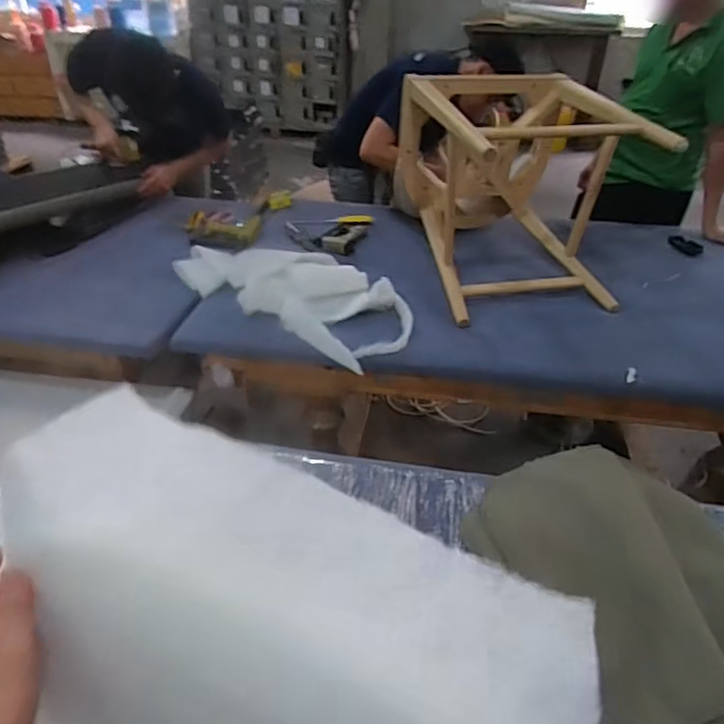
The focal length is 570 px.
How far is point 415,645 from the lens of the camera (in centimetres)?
40.4

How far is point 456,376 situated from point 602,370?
13.14 inches

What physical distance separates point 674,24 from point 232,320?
5.072 ft

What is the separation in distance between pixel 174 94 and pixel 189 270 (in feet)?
2.175

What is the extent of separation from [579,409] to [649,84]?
1.161m

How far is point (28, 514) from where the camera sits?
0.465 meters

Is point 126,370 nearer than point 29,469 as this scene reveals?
No

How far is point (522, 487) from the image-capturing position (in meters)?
1.069

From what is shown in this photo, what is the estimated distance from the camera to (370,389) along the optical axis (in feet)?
4.702

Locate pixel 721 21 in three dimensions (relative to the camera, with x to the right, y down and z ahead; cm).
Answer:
(99.5, -94.3, 158.2)

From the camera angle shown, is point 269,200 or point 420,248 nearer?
point 420,248

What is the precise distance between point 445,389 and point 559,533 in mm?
504

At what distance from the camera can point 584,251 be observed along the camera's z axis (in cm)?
171.0

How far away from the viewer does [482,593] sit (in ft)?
1.437

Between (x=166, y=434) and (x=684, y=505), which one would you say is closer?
(x=166, y=434)

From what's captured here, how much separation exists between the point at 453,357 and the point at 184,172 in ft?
4.158

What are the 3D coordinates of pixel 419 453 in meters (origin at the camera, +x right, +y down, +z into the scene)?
(0.203, 0.324, 2.018)

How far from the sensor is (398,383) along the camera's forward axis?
1432 millimetres

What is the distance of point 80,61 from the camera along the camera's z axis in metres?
1.753

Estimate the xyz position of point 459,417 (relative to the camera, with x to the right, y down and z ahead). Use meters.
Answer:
(0.384, 0.217, 2.242)

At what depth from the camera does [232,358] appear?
1379mm

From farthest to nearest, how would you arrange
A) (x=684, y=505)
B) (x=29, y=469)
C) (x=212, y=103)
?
(x=212, y=103) > (x=684, y=505) > (x=29, y=469)

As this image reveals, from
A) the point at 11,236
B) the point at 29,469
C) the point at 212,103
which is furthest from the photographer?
the point at 212,103
